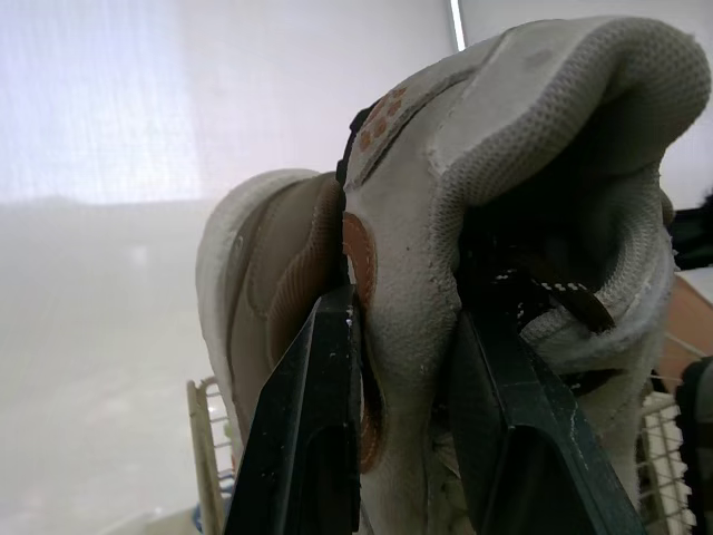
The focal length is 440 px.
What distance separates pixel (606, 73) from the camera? Approximately 6.6 centimetres.
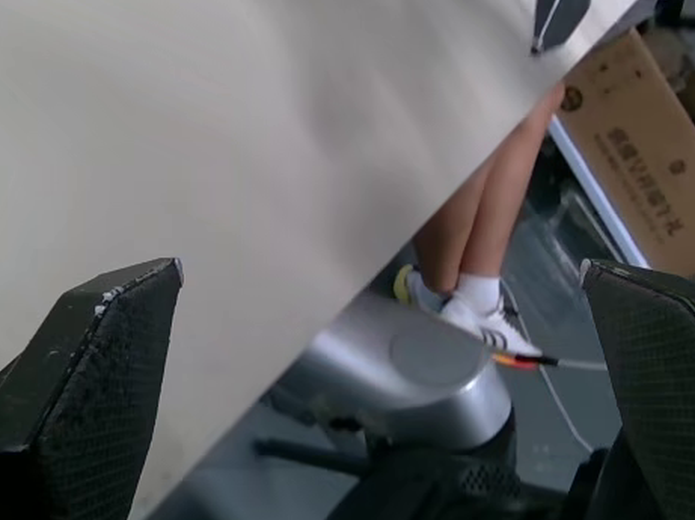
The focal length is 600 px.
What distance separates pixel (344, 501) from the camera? Approximately 31.2 centimetres.
